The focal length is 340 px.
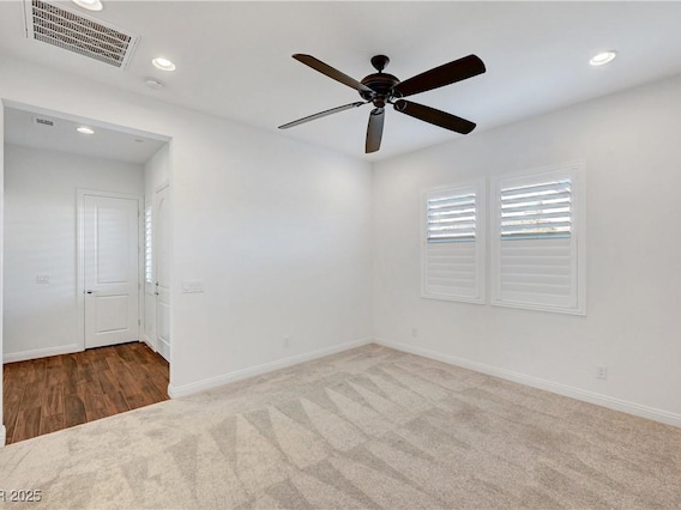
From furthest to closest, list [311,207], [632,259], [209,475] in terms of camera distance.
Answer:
[311,207] > [632,259] > [209,475]

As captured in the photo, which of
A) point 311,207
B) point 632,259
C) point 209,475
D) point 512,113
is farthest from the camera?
point 311,207

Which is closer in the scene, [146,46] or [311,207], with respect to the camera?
[146,46]

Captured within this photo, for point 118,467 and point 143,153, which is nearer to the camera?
point 118,467

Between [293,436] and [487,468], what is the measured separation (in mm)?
1392

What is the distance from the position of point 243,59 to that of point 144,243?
3.92m

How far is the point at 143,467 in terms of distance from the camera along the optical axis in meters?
2.29

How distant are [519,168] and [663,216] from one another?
4.28ft

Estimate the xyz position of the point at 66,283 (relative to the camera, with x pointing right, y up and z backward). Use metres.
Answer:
(-3.82, -0.40, -4.98)

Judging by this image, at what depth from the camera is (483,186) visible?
386cm

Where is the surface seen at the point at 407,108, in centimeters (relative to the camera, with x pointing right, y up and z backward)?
(47, 103, -236)

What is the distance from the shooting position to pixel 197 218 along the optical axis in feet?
11.7

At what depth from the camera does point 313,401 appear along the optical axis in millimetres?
3214

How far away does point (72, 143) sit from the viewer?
179 inches

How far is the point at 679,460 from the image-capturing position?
86.6 inches

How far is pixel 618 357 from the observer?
291 cm

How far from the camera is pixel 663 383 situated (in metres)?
2.68

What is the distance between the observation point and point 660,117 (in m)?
2.68

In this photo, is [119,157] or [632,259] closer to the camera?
[632,259]

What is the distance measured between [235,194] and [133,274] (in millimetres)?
2832

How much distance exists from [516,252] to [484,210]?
60cm

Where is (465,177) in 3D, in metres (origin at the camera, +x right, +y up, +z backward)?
(1.53, 0.94, -4.05)

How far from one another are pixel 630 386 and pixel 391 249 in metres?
3.03
